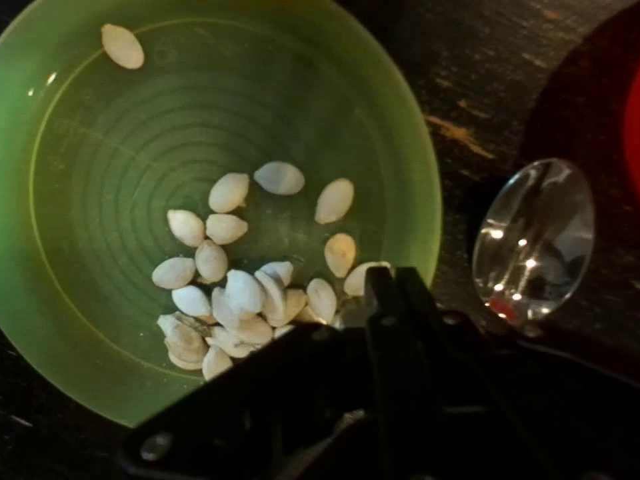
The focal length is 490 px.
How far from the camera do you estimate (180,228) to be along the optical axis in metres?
0.195

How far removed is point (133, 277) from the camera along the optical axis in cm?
20.7

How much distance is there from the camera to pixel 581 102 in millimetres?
185

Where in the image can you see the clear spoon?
(533, 237)

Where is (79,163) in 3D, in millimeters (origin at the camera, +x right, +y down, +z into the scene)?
(-97, -31, 195)

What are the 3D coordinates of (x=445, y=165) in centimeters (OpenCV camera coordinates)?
(4.9, -2.9, 19.4)

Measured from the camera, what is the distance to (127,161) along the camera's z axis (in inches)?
7.68

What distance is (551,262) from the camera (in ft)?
0.598

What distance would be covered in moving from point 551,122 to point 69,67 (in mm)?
184

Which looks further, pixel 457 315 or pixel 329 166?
pixel 329 166

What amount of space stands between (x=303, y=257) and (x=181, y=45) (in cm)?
9.4

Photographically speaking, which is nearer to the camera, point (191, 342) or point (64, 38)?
point (64, 38)

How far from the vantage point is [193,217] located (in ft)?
0.645

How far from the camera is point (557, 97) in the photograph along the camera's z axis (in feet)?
0.608

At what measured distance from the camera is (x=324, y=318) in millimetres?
202

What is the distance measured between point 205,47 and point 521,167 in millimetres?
129

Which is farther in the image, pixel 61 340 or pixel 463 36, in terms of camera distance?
pixel 61 340

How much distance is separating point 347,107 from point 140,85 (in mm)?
80
